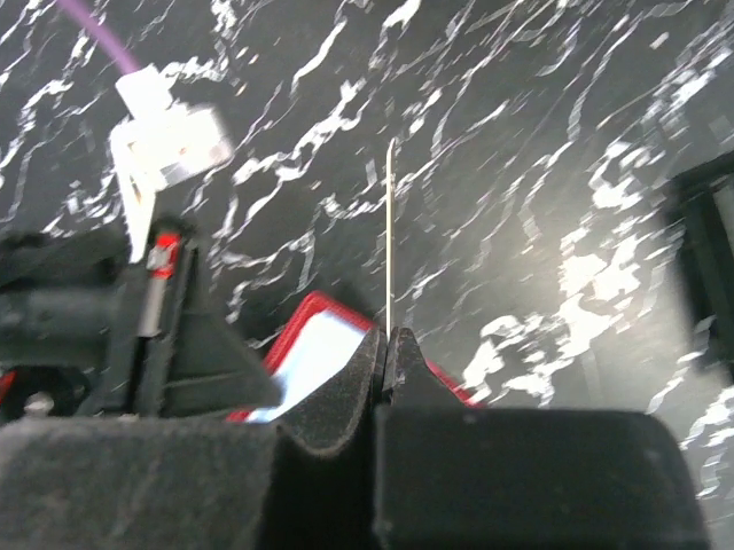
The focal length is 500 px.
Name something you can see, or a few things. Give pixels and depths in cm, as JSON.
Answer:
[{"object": "black tray", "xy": [731, 264], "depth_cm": 24.2}]

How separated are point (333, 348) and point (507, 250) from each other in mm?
127

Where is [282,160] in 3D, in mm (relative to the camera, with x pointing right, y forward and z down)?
(-60, 368, -82)

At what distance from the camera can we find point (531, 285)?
0.308m

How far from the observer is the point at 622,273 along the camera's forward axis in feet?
0.958

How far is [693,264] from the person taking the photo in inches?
11.04

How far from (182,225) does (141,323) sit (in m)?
0.057

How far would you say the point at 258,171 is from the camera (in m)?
0.374

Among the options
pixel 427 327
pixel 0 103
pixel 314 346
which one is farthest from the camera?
pixel 0 103

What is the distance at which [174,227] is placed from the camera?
0.255 m

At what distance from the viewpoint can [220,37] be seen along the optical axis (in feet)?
1.286

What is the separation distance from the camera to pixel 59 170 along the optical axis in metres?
0.430

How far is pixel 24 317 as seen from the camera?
0.739ft

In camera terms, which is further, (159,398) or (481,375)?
(481,375)

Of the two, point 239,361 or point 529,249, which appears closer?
point 239,361

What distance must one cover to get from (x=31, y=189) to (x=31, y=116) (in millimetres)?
63

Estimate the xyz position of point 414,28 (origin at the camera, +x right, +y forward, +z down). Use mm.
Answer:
(34, 345, -172)

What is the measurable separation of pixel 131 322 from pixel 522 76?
272mm
